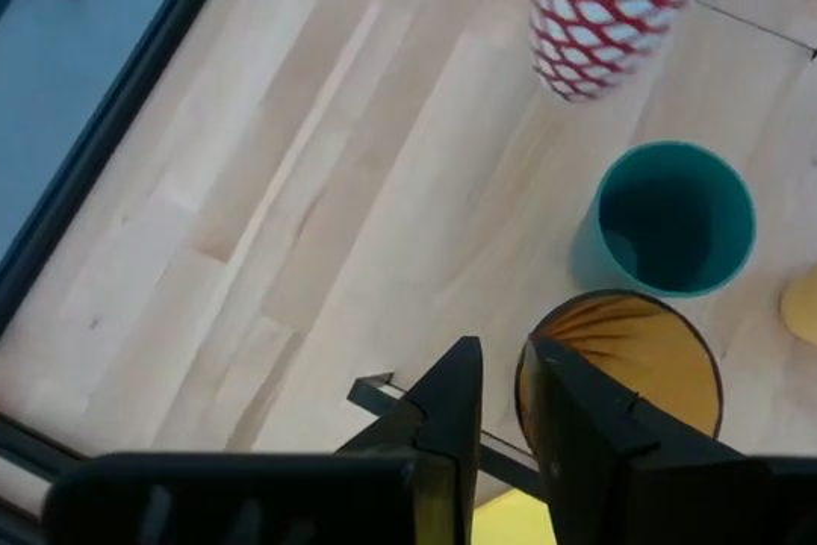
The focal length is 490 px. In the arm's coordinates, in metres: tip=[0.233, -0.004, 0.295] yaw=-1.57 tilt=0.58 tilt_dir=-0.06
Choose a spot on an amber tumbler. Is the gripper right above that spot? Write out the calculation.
Amber tumbler: pixel (636, 339)
Going straight down, the gripper lands at: (447, 383)
Offset right in the image: about 0.094 m
Offset up in the image: about 0.019 m
Image right, in the arm's axes = (cos(yaw), sin(yaw)) = (cos(-1.57), sin(-1.57)) = (0.001, -1.000)
Image up, in the arm's axes = (-sin(yaw), cos(yaw)) = (1.000, 0.001)
Move = offset right * image right + offset up * image up = 0.094 * (0.001, -1.000) + 0.019 * (1.000, 0.001) = (0.019, -0.094) m
Goal = tip + move = (0.233, -0.004) + (0.019, -0.094) = (0.252, -0.098) m
Length of the move = sqrt(0.019^2 + (-0.094)^2) = 0.096 m
Lined up (within 0.02 m)? 0.096 >= 0.02, so no
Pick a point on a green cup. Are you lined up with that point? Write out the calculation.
Green cup: pixel (666, 232)
Going straight down, the gripper lands at: (447, 383)
Offset right in the image: about 0.151 m
Offset up in the image: about 0.101 m
Image right, in the arm's axes = (cos(yaw), sin(yaw)) = (cos(-1.57), sin(-1.57)) = (0.001, -1.000)
Image up, in the arm's axes = (-sin(yaw), cos(yaw)) = (1.000, 0.001)
Move = offset right * image right + offset up * image up = 0.151 * (0.001, -1.000) + 0.101 * (1.000, 0.001) = (0.101, -0.151) m
Goal = tip + move = (0.233, -0.004) + (0.101, -0.151) = (0.334, -0.155) m
Length of the move = sqrt(0.101^2 + (-0.151)^2) = 0.182 m
Lined up (within 0.02 m)? 0.182 >= 0.02, so no
